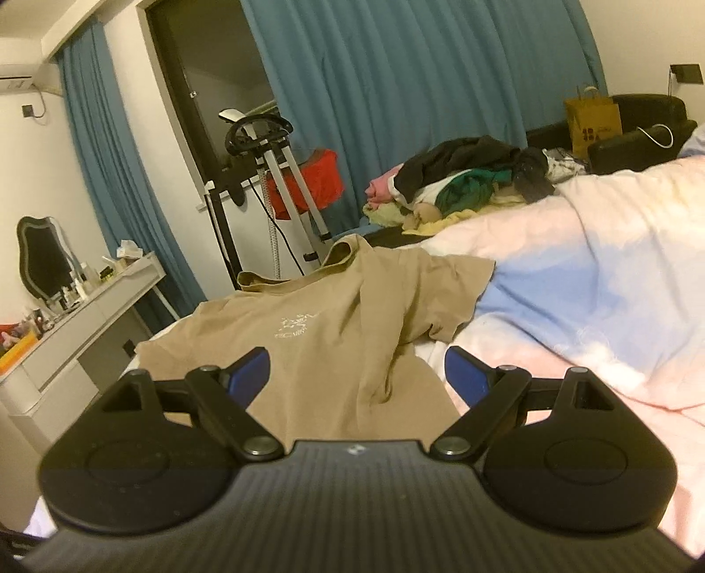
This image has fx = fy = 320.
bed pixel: column 595, row 282
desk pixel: column 88, row 317
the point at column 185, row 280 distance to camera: 5.8 ft
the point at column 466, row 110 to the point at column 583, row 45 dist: 2.8 ft
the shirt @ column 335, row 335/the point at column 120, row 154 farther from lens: The point at column 120, row 154
